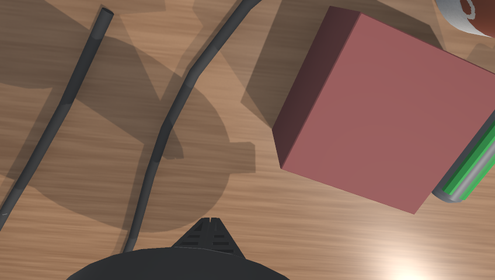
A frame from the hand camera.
Looking through the wrist camera, do I go up or down to face the block at (380, 111) head-on?
Up.
I need to point straight at the point at (20, 39). How much left/right, how much up/down?
2.8 inches to the left, 2.9 inches up.
How far to the left or right of where the gripper is pointing is the point at (438, 221)?
4.5 inches to the right.
What left-right shift would put the TCP in line with the block at (380, 111)?
2.3 inches to the right.
How much more forward travel do the fingers need to be level with the point at (438, 221)?
0.8 inches.
Does the end effector need a leftward or rightward shift to align with the point at (0, 39)?
Left.
